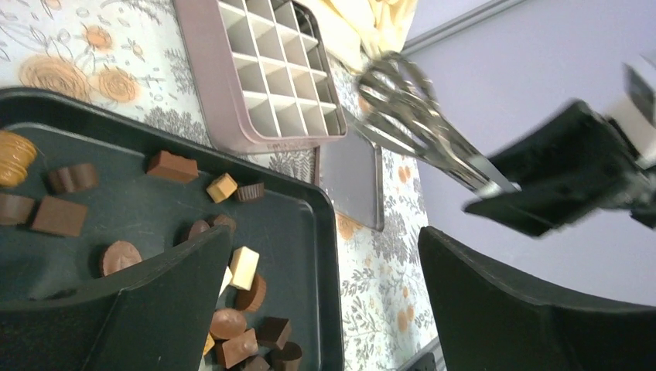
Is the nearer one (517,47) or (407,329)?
(407,329)

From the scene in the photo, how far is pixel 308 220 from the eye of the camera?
427 mm

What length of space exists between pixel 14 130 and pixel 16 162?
0.033m

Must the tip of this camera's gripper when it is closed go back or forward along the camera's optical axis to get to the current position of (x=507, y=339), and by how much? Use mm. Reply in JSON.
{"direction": "back", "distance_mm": 73}

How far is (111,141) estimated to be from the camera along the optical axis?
0.249 m

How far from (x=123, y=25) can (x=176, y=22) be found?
0.059m

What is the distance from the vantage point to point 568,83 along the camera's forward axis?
0.722 metres

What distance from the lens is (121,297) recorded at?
71mm

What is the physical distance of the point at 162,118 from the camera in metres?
0.293

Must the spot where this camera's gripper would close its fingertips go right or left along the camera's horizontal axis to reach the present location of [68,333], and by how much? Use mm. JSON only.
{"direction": "left", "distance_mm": 43}

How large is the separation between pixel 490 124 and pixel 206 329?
2.748 ft

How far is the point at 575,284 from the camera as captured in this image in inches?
26.87

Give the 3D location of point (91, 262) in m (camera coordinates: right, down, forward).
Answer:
(-0.163, 0.050, 0.225)

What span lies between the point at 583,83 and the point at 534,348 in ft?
2.808

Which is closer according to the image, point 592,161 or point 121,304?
point 121,304

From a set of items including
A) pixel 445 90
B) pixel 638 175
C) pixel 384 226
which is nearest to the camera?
pixel 638 175

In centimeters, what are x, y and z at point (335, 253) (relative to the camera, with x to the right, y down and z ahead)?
(0.7, 8.1, 42.0)

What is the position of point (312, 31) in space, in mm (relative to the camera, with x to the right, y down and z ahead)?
(-23, -215, 450)

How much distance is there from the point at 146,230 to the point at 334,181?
286mm

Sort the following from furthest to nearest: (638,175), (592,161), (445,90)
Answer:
(445,90) → (592,161) → (638,175)

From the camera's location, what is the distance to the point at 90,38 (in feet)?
0.844

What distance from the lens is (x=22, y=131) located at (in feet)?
0.688

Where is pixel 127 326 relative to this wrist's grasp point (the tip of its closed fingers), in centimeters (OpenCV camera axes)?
(-4.3, 1.2, -7.7)

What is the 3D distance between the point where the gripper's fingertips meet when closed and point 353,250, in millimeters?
361

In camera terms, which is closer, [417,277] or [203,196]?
[203,196]

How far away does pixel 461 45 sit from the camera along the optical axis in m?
0.860

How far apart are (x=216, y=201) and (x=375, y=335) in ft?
1.087
